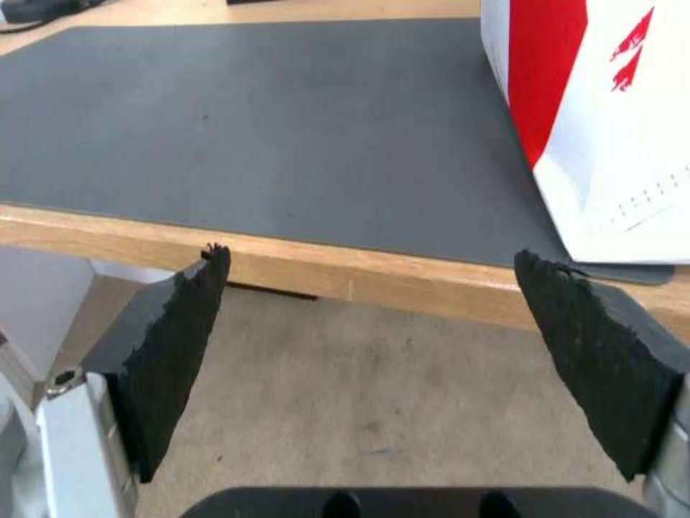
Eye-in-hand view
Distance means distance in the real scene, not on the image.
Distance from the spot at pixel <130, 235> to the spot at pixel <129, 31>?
approx. 19.0 inches
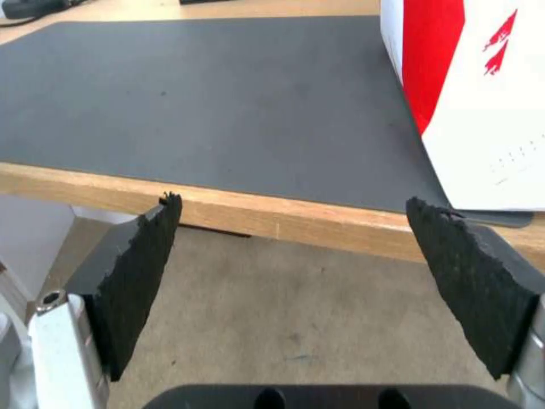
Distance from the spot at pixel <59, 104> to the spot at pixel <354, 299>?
approx. 37.8 inches
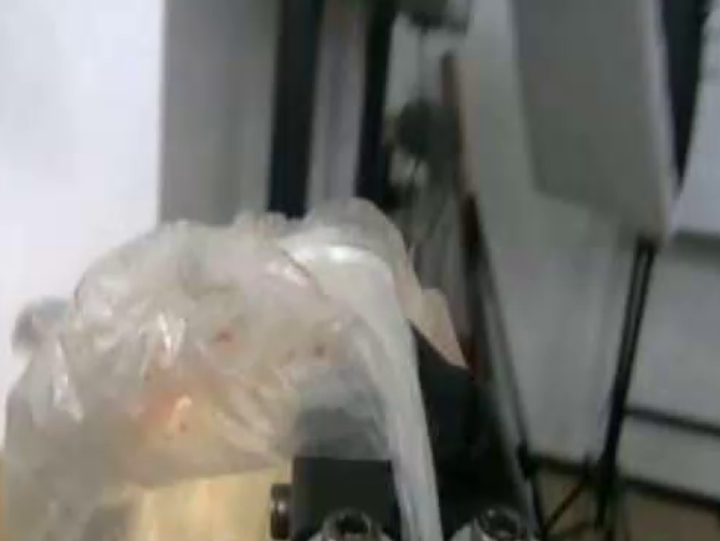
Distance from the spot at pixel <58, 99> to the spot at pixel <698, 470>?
approx. 106.8 inches
